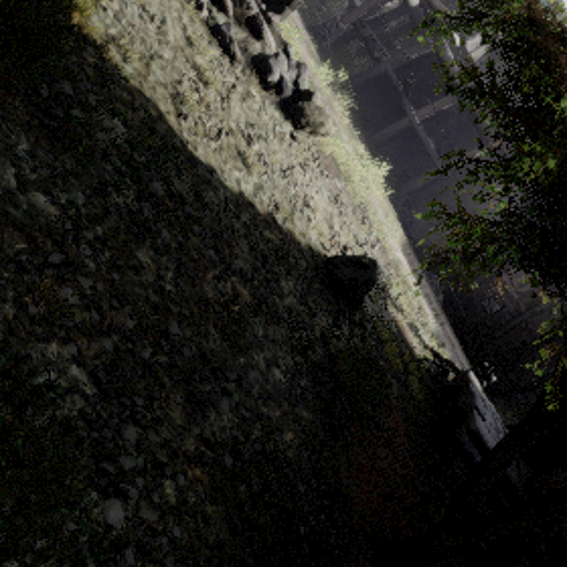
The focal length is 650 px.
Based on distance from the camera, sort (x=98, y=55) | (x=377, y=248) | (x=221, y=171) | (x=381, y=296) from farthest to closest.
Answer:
(x=377, y=248), (x=381, y=296), (x=221, y=171), (x=98, y=55)

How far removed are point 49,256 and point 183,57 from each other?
246 inches

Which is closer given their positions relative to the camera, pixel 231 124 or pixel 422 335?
pixel 231 124

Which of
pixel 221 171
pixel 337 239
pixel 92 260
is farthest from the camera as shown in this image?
pixel 337 239

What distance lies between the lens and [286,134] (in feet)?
48.4

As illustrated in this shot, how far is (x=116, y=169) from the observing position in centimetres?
817

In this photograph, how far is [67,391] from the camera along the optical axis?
584 centimetres

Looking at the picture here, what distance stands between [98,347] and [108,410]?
2.09 ft

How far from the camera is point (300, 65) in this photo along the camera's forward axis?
16.5 metres

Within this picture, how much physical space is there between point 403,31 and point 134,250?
1089 inches

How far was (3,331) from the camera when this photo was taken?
5596mm

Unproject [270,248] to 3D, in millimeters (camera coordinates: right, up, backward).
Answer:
(-149, 588, -11070)

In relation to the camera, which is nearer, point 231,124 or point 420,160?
point 231,124

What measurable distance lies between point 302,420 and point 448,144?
20911mm

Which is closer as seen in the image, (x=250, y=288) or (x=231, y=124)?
(x=250, y=288)

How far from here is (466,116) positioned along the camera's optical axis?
26918mm

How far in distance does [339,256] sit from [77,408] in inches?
316

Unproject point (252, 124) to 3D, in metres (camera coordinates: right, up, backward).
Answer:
(-0.53, 3.13, -13.07)

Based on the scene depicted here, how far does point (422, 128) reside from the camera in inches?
1004

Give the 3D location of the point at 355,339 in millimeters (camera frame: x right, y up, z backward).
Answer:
(1496, -1116, -12775)

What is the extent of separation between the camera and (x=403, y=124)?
25.5 metres

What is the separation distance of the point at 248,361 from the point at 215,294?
3.22 ft

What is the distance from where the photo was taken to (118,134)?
8551 millimetres
